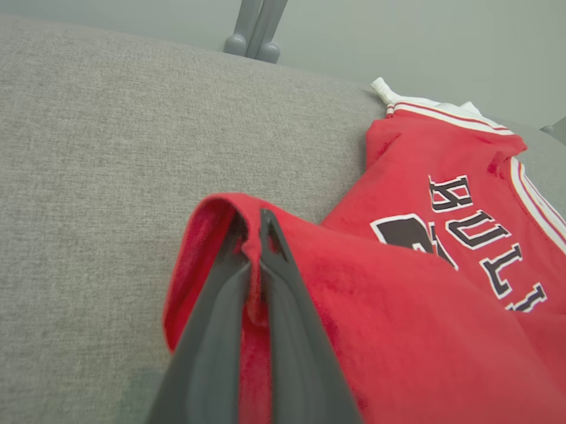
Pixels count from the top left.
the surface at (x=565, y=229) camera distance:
29 cm
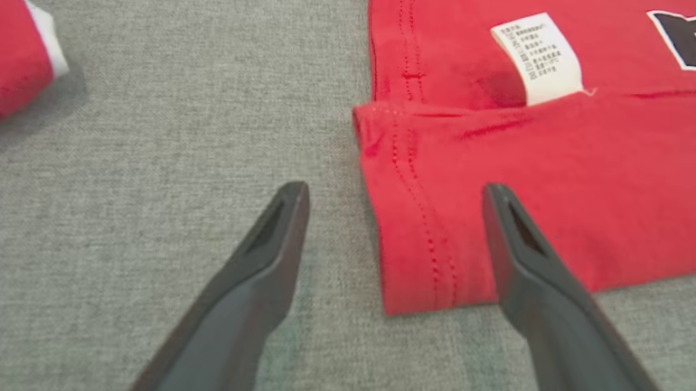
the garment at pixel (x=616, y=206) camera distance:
14 cm
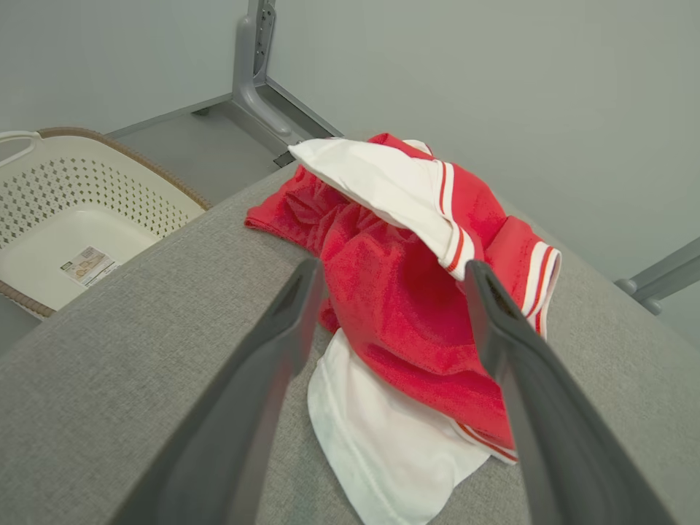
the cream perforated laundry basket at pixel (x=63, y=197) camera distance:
60 cm
